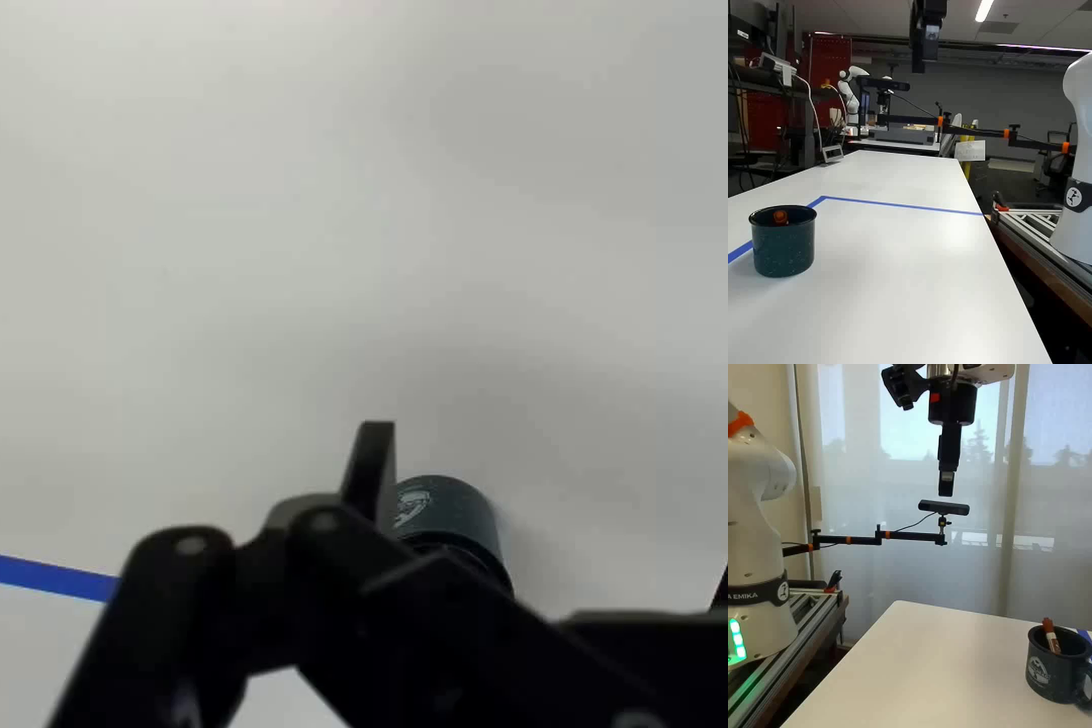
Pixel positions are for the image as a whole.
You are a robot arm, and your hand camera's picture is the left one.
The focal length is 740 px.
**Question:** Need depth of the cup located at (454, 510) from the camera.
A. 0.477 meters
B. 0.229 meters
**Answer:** A

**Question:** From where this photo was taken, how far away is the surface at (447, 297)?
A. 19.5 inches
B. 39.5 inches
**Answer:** A

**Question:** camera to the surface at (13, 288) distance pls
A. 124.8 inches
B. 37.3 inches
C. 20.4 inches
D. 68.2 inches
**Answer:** C

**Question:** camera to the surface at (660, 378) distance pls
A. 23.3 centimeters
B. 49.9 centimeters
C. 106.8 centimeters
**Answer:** B

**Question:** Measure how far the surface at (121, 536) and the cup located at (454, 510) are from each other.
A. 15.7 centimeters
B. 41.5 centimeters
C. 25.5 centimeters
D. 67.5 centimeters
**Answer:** C

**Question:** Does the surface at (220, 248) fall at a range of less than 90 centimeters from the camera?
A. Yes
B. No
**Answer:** A

